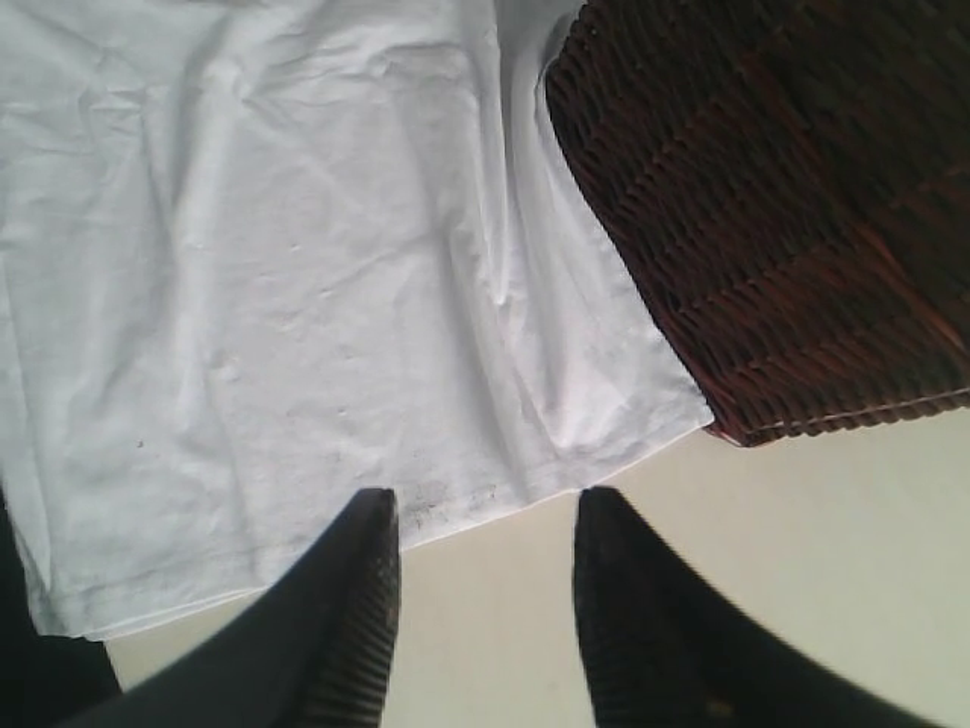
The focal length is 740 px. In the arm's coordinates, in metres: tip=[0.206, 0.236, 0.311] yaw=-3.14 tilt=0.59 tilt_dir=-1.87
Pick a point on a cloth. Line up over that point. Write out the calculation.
Cloth: pixel (311, 269)
Spot straight below the gripper: (364, 504)
Error right in the image ~ -0.038 m
Error up in the image ~ 0.138 m
Image right, in the arm's axes = (cos(yaw), sin(yaw)) = (cos(-3.14), sin(-3.14)) = (-1.000, -0.002)
Image up, in the arm's axes = (-sin(yaw), cos(yaw)) = (0.002, -1.000)
Move = error right * image right + error up * image up = -0.038 * (-1.000, -0.002) + 0.138 * (0.002, -1.000) = (0.038, -0.138) m
New position = tip + move = (0.206, 0.236) + (0.038, -0.138) = (0.244, 0.098) m
Length of the move = sqrt(0.038**2 + (-0.138)**2) = 0.143 m
Lined up before moving (within 0.02 m)? 0.143 >= 0.02, so no
